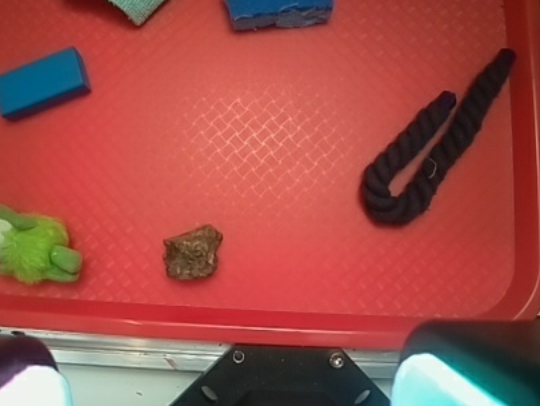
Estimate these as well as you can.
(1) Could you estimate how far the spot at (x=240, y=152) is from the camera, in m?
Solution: Approximately 0.299m
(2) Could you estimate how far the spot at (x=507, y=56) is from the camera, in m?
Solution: Approximately 0.313m
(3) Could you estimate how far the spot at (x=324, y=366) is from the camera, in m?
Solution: Approximately 0.269m
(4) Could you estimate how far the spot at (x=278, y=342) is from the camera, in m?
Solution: Approximately 0.276m
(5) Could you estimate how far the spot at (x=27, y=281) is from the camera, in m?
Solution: Approximately 0.256m
